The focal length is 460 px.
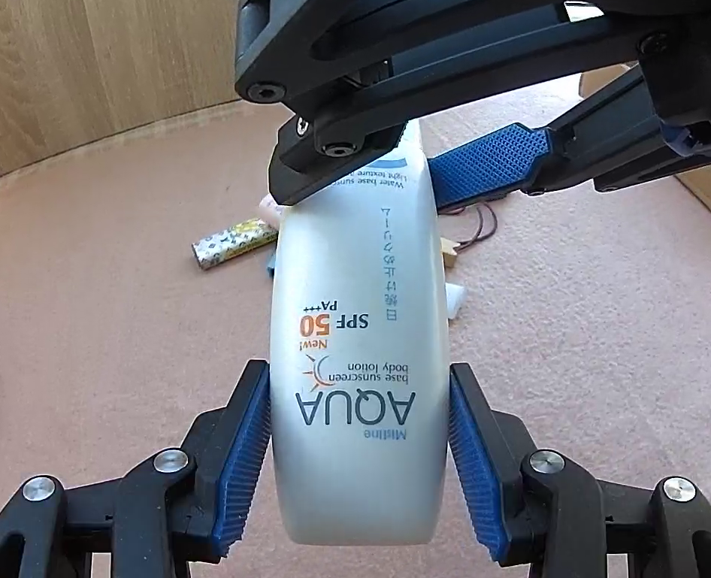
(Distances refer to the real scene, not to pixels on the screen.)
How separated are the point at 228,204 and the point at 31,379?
0.634ft

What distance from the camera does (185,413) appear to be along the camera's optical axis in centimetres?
22.3

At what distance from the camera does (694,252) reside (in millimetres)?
268

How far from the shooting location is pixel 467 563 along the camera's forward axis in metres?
0.166

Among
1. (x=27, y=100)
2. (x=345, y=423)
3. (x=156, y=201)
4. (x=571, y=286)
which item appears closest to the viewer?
(x=345, y=423)

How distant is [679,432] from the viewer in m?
0.188

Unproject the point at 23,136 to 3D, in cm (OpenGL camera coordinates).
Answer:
(-38.3, 16.5, -40.9)

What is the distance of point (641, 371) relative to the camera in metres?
0.216

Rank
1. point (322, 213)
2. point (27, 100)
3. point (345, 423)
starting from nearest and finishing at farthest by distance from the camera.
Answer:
point (345, 423) → point (322, 213) → point (27, 100)

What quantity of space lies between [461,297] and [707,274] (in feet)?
0.609

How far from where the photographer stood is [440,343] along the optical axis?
0.356ft

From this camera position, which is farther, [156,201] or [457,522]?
[156,201]

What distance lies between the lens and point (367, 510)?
95 mm

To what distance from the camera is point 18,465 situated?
0.648 feet

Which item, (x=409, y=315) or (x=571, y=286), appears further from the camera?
(x=571, y=286)

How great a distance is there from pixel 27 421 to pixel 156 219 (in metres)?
0.183

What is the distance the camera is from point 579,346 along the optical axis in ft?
0.762

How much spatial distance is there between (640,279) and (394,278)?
8.97 inches

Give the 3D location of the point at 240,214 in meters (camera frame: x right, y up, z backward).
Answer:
(-0.084, 0.054, -0.329)

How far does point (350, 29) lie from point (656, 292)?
10.84 inches

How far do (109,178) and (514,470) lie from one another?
425mm

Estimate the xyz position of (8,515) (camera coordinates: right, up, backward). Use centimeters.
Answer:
(-5.8, -4.0, -5.5)

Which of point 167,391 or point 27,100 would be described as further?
point 27,100
